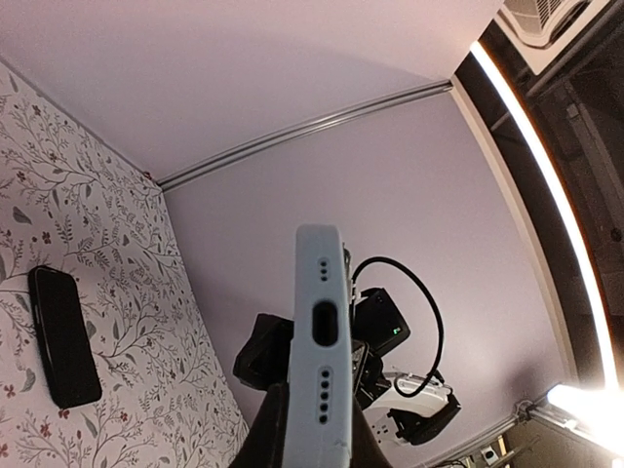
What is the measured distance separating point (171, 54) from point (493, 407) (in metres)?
1.15

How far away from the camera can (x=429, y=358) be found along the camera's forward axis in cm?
80.8

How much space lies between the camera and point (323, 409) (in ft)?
0.20

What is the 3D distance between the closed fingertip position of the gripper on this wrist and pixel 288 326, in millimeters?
186

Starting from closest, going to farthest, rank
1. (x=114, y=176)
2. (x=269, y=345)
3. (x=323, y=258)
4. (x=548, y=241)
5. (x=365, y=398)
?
(x=323, y=258)
(x=269, y=345)
(x=365, y=398)
(x=114, y=176)
(x=548, y=241)

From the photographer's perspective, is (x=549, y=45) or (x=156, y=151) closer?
(x=156, y=151)

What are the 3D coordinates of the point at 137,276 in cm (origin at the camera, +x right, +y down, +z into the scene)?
(-30.0, 8.3, 52.9)

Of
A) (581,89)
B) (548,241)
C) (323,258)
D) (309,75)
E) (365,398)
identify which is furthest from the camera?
(548,241)

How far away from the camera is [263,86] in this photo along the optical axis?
0.66 metres

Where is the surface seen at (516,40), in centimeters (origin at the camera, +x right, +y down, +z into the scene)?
(135.2, -123.2, 163.5)

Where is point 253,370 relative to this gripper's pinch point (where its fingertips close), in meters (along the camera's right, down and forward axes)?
(-0.040, 0.050, 0.130)

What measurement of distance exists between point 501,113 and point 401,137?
6.488 ft

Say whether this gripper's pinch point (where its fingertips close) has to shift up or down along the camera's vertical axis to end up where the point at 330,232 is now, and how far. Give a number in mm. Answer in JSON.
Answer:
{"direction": "up", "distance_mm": 51}

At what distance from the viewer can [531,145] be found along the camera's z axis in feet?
5.91

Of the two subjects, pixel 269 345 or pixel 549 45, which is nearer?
pixel 269 345

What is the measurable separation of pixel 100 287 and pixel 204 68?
407mm

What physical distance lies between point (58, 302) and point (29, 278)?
42 millimetres

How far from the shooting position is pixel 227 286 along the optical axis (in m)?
0.83

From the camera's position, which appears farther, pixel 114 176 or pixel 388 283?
pixel 388 283

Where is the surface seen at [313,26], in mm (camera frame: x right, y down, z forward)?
(8, -371, 533)

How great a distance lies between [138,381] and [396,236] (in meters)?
0.70

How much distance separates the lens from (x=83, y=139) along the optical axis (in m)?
0.47

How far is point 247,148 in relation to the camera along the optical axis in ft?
2.93

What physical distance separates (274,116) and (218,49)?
1.038ft

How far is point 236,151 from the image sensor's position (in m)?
0.89

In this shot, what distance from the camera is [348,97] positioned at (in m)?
0.86

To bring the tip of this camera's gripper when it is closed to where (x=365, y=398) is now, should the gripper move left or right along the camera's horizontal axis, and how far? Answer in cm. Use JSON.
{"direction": "right", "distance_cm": 6.6}
